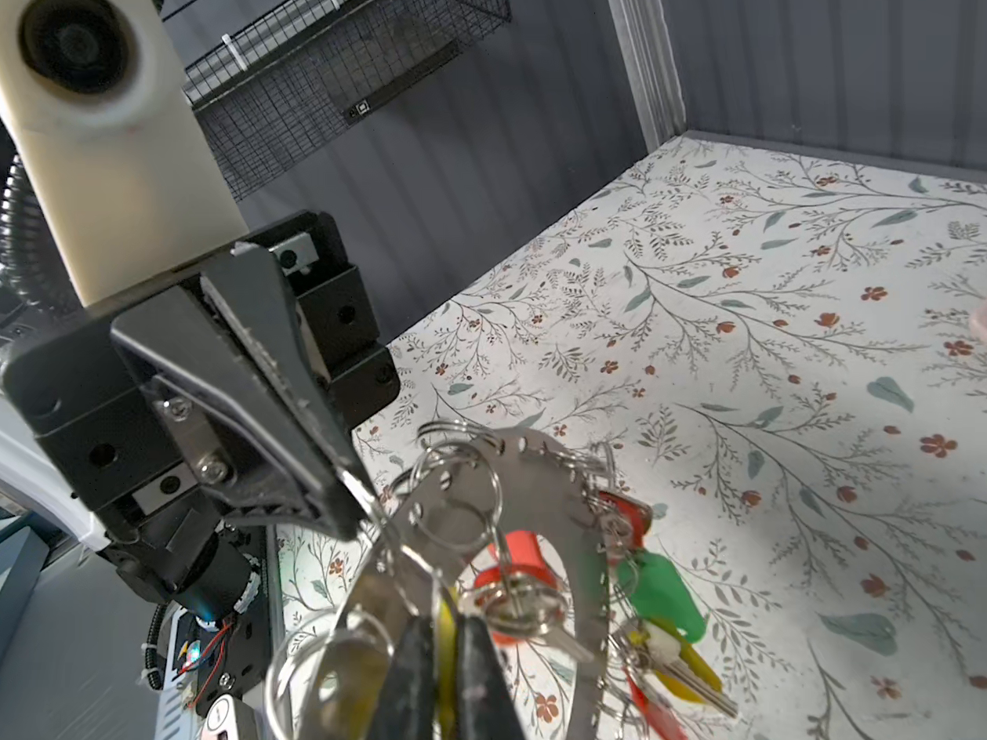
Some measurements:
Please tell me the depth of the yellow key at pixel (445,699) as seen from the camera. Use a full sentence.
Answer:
From the look of it, the yellow key at pixel (445,699) is 3.0 inches from the camera.
